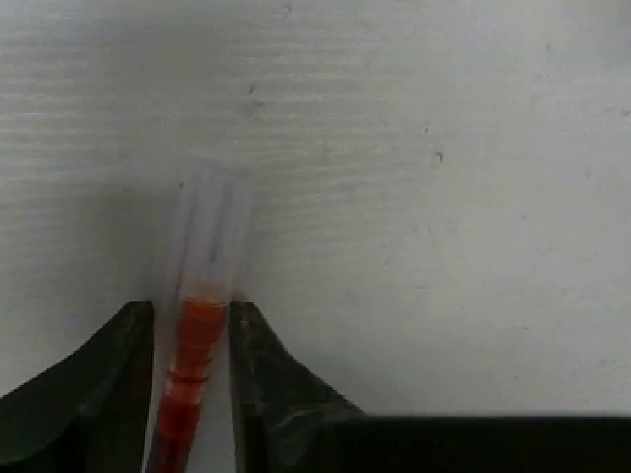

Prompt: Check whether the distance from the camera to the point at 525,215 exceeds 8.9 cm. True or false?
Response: True

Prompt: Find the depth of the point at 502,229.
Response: 15.7 cm

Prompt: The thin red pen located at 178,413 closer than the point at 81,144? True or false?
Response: False

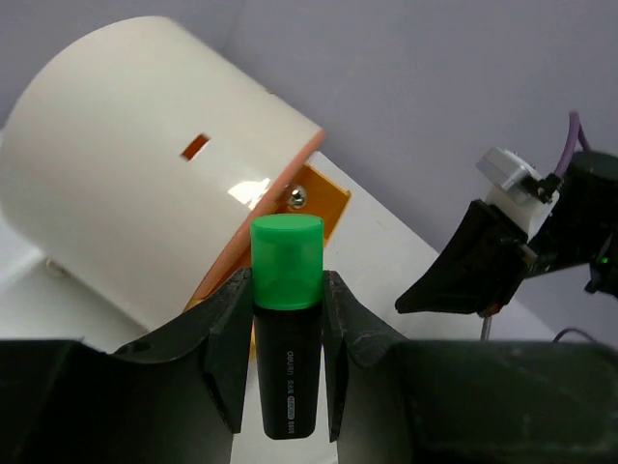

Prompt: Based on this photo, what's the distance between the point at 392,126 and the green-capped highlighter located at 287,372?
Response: 65.4 cm

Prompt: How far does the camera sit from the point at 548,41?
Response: 54.5 cm

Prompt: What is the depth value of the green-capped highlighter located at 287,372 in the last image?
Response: 13.7 cm

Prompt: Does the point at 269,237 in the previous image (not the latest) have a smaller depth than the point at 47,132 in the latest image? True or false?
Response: True

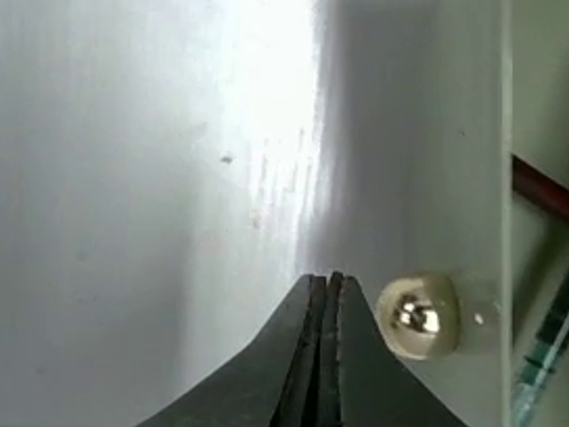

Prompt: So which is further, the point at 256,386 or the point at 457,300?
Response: The point at 457,300

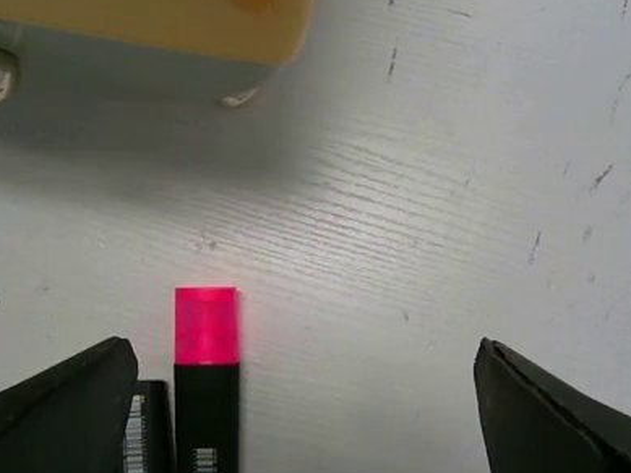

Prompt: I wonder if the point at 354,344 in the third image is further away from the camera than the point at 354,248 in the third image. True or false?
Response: False

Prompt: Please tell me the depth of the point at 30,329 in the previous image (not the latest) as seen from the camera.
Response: 25.1 cm

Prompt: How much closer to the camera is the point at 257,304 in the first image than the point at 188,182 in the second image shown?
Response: 9.6 cm

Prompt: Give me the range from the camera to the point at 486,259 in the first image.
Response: 15.9 cm

